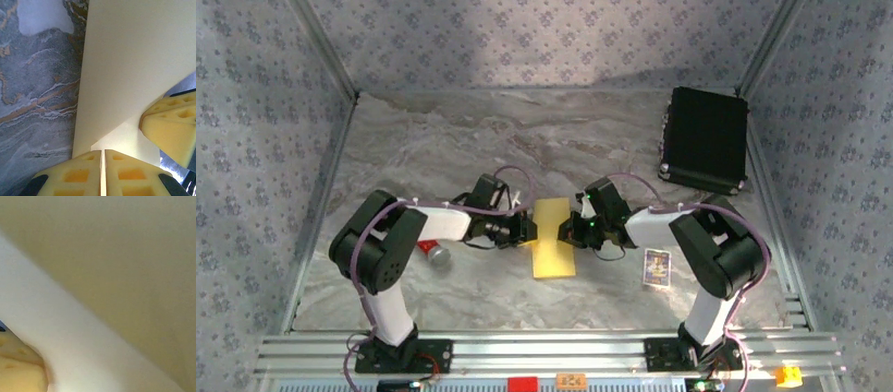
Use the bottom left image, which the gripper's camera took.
<question>Tell me the distance between the camera and the surface at (x=176, y=335).</question>
<answer>3 inches</answer>
<question>Tell me the distance between the camera and the sheet at (x=123, y=238).</question>
<answer>3 inches</answer>
<question>Tell me the distance between the camera and the surface at (x=40, y=384).</question>
<answer>5 inches</answer>
<question>Tell me the distance between the camera and the surface at (x=127, y=374).</question>
<answer>3 inches</answer>
<question>Tell me the distance between the camera and the surface at (x=195, y=358).</question>
<answer>3 inches</answer>
<question>Tell me the distance between the camera and the surface at (x=36, y=377).</question>
<answer>5 inches</answer>
<question>What's the length of the vector from the surface at (x=36, y=377) to the sheet at (x=123, y=238)?</question>
<answer>3 inches</answer>
<question>I'd like the distance from the camera to the surface at (x=28, y=223).</question>
<answer>4 inches</answer>
